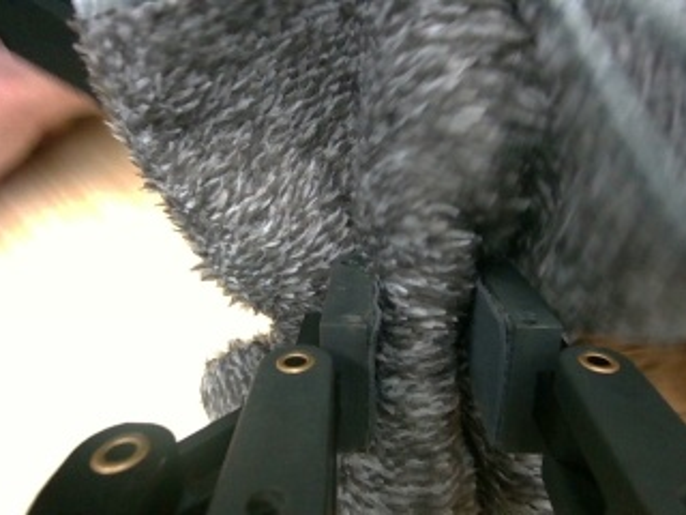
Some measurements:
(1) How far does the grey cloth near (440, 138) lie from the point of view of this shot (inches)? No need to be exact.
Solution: 3
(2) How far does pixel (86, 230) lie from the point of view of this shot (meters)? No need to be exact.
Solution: 0.22
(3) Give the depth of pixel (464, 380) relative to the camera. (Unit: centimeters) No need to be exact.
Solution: 10
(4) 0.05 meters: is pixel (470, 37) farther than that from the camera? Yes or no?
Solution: Yes
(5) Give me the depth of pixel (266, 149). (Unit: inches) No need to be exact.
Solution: 4
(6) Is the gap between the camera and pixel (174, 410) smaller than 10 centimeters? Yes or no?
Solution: No
